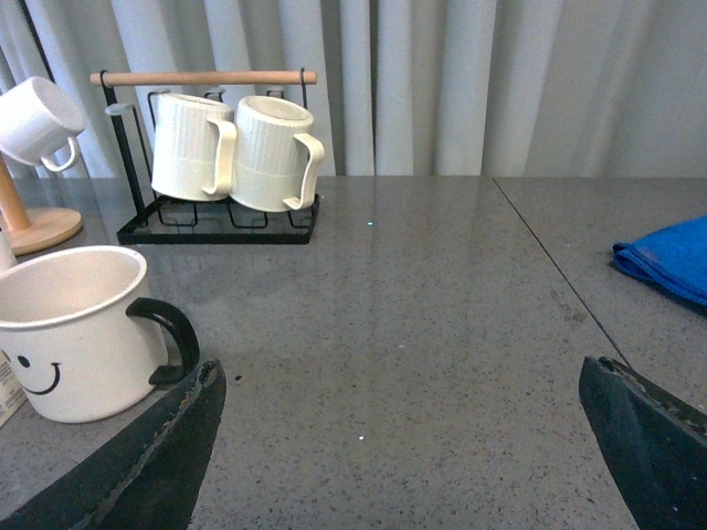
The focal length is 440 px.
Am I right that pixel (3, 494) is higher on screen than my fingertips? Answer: no
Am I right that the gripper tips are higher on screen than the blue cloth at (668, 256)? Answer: no
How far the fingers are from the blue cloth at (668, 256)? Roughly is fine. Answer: 0.42 meters
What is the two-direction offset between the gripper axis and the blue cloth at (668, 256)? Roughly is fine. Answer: right: 0.28 meters and down: 0.12 meters
